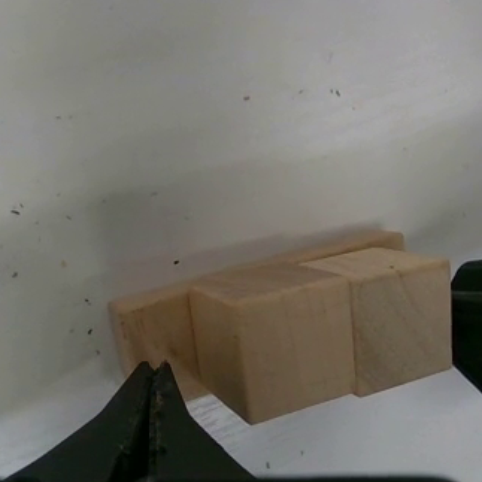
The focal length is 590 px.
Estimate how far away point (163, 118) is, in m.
0.16
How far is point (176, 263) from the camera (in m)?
0.17
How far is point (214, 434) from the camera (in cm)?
18.2
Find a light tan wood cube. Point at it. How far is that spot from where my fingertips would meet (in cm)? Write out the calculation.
Where the fingertips would meet: at (150, 372), depth ≈ 14.9 cm
Light tan wood cube: at (272, 324), depth ≈ 13.1 cm
Ahead = object depth - fingertip depth = 13.1 - 14.9 = -1.8 cm
Right of the fingertips ≈ 2.8 cm
Down from the fingertips ≈ -1.3 cm
Total distance = sqrt(ahead^2 + right^2 + down^2) = sqrt((-1.8)^2 + 2.8^2 + (-1.3)^2) = 3.6 cm
